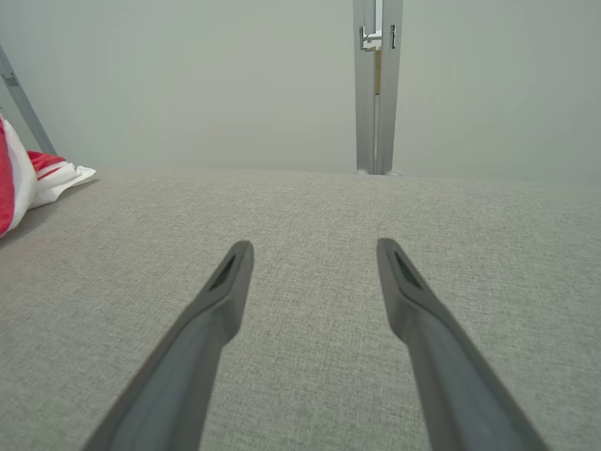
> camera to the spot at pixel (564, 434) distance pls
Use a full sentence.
Looking through the camera, the spot at pixel (564, 434) is about 0.122 m away.
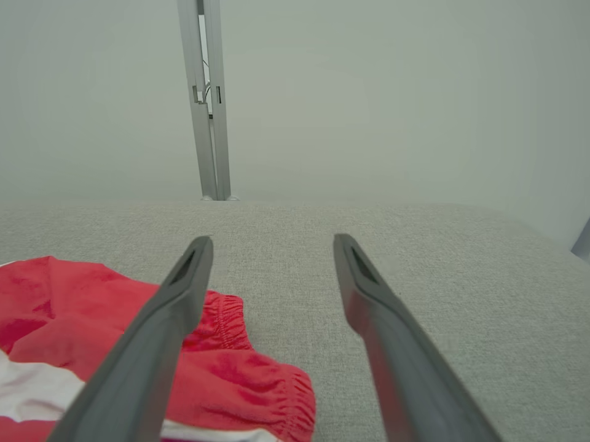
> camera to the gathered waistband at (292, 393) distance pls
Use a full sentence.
Looking through the camera, the gathered waistband at (292, 393) is about 0.137 m away.
